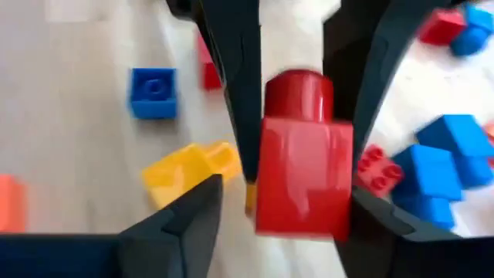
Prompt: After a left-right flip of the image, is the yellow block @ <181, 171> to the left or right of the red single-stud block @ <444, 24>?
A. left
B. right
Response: B

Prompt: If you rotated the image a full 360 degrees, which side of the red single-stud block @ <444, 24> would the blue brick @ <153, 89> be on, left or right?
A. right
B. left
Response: B

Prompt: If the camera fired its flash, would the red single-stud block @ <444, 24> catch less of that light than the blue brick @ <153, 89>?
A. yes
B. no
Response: A

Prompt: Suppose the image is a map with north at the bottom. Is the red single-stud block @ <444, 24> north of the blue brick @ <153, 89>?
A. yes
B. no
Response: B

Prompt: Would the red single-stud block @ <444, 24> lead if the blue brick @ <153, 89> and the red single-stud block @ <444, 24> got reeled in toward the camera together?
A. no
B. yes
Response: A

